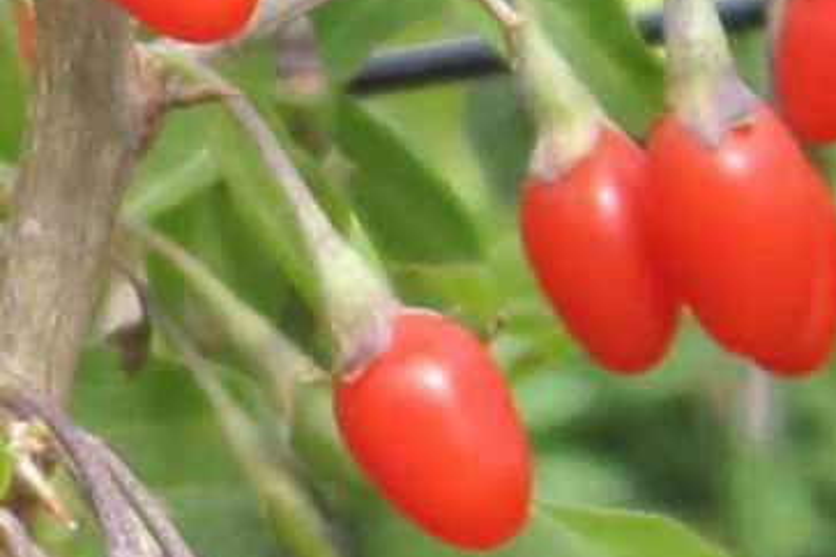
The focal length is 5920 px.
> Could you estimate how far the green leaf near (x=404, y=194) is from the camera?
436 mm
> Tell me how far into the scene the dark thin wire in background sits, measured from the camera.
469 mm
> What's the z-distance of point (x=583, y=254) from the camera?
374 mm
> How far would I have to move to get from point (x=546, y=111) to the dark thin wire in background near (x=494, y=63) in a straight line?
81 mm
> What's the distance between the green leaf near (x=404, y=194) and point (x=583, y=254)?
63 mm
